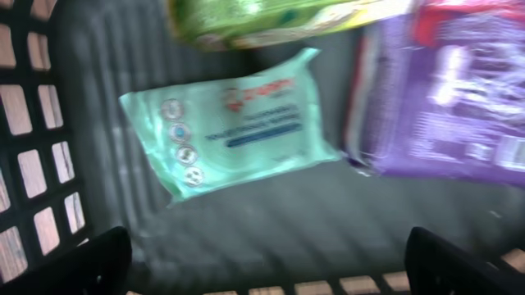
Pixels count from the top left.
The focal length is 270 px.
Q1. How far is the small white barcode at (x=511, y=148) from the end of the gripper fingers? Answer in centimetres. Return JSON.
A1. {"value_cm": 15.6}

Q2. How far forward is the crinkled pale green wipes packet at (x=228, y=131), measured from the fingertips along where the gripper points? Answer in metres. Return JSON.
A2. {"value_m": 0.091}

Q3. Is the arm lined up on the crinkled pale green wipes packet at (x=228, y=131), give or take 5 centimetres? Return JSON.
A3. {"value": true}

